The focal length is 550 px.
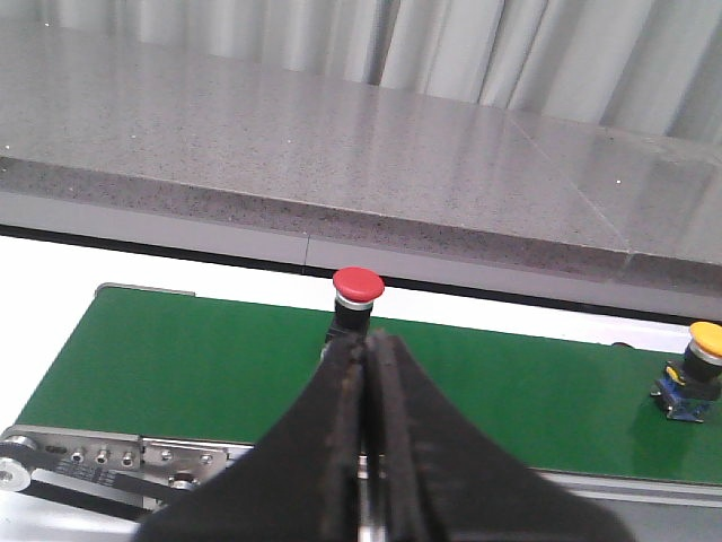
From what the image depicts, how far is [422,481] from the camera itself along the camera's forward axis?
66mm

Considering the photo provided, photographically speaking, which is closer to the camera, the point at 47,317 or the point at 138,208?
the point at 47,317

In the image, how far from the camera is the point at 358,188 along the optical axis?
675mm

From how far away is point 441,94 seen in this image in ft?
3.983

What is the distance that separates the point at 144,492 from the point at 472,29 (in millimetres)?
1066

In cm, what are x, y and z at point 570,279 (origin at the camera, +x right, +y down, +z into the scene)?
(25.4, 4.1, 67.7)

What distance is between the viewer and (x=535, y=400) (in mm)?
432

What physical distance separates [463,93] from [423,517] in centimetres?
121.7

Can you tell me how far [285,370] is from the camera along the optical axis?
0.412 meters

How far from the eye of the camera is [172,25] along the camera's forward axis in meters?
1.167

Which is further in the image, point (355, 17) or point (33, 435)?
point (355, 17)

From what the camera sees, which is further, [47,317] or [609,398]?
[47,317]

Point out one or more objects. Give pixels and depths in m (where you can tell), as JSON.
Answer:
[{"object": "yellow button", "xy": [706, 339]}, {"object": "red button", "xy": [357, 285], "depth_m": 0.377}]

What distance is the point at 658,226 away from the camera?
2.427 feet

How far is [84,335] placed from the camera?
1.340 ft

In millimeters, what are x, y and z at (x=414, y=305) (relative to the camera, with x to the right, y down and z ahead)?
(62, 69, 645)

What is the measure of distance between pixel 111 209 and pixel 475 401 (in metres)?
0.441

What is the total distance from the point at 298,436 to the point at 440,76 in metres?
1.201
